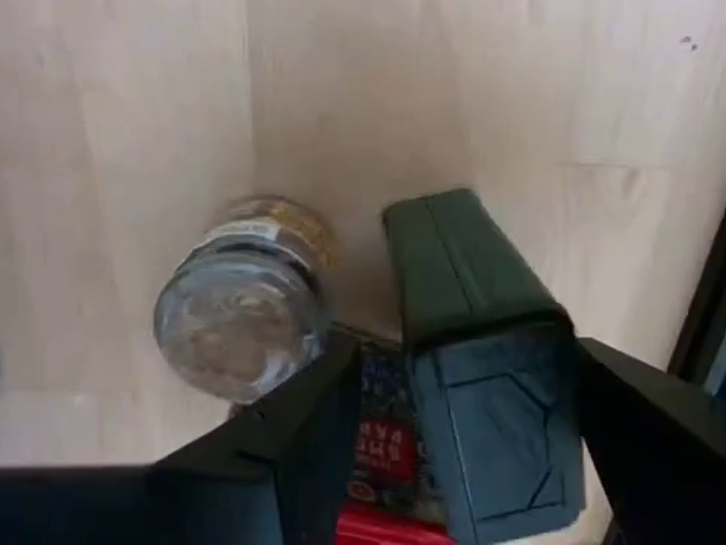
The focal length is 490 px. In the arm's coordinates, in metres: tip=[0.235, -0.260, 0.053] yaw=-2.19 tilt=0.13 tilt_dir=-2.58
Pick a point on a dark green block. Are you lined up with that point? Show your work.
Dark green block: at (489, 332)
Where the gripper would land: (460, 357)
Error right in the image ≈ -0.001 m
Error up in the image ≈ 0.019 m
Image right, in the arm's axes = (cos(yaw), sin(yaw)) = (cos(-2.19), sin(-2.19)) = (-0.580, -0.814)
Image up, in the arm's axes = (-sin(yaw), cos(yaw)) = (0.814, -0.580)
Move = error right * image right + error up * image up = -0.001 * (-0.580, -0.814) + 0.019 * (0.814, -0.580) = (0.016, -0.010) m
Target = tip + move = (0.235, -0.260) + (0.016, -0.010) = (0.251, -0.270) m
Length of the move = sqrt(0.016^2 + (-0.010)^2) = 0.019 m
Lined up (within 0.02 m)? 0.019 < 0.02, so yes
